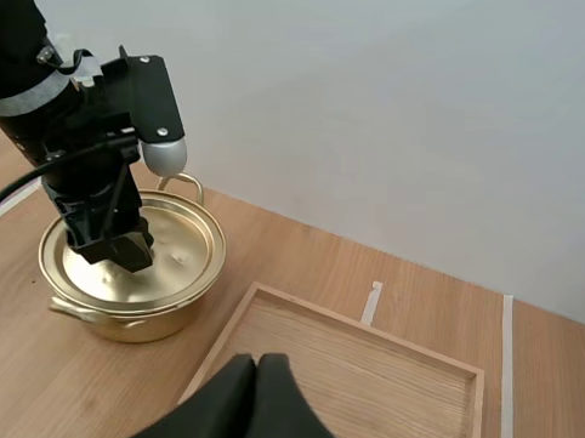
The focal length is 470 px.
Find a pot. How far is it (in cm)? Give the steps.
Pixel: (148, 303)
Opposite edges: (51, 301), (222, 235)
Span in the image = sqrt((222 - 51)^2 + (301 - 235)^2) = 183 px
Real span: about 16.8 cm
Depth = focal length * real span / span in the image = 470 * 16.8 / 183 = 43.1 cm
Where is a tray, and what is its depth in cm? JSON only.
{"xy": [402, 403], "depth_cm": 45.1}
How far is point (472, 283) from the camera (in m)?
0.603
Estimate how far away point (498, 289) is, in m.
0.595
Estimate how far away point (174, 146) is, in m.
0.319
